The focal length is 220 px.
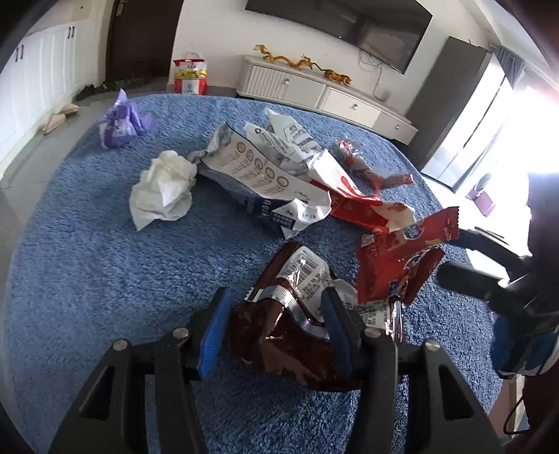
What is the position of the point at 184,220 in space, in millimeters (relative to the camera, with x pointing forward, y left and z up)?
(157, 71, 11)

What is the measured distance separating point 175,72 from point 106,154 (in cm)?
159.2

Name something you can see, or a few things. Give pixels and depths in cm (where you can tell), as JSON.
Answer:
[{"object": "brown wrapper", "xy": [279, 335], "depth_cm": 10.0}, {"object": "rug", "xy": [87, 279]}]

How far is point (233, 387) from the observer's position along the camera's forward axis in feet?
0.325

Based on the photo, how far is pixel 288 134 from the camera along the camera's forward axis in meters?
0.211

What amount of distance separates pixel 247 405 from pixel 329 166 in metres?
0.218

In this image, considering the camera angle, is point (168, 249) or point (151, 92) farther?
point (151, 92)

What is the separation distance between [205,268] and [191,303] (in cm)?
2.7

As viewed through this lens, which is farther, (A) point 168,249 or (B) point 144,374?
(A) point 168,249

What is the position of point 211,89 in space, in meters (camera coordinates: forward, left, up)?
(1.420, 0.536, 1.211)

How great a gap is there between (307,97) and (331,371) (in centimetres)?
172.7

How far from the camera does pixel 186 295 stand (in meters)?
0.125

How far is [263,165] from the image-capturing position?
0.579 ft

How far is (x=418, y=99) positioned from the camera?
160.3 cm

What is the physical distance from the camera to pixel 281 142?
6.36 inches

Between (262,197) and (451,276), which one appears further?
(262,197)

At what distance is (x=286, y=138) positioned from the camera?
0.695 ft

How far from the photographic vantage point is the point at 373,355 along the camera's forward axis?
6.3 cm
